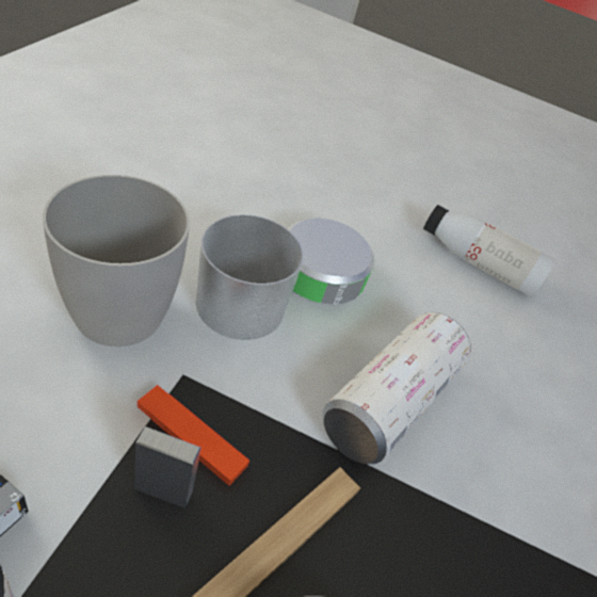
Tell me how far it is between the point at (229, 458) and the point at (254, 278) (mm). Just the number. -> 177
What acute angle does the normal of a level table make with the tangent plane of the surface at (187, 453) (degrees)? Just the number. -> 89
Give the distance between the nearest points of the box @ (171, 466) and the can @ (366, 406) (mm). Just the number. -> 98
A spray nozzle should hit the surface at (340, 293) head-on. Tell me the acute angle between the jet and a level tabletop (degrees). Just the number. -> 0
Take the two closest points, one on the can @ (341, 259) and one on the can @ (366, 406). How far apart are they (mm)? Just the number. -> 57
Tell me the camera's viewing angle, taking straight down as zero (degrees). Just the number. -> 45
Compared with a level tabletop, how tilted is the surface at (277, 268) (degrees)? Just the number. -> 88
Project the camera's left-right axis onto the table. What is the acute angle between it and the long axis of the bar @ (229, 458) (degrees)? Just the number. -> 36
